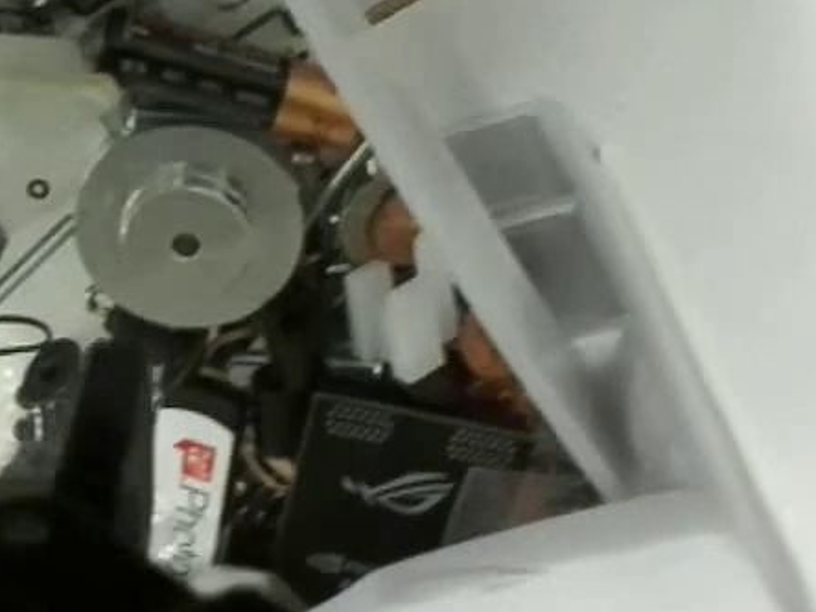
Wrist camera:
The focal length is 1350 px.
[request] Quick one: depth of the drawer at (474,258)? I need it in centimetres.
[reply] 22.5 cm
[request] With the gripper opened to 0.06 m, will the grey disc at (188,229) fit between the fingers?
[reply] yes
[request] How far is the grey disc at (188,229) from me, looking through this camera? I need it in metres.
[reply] 0.251 m
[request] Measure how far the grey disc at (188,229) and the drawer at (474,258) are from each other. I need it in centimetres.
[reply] 5.6 cm
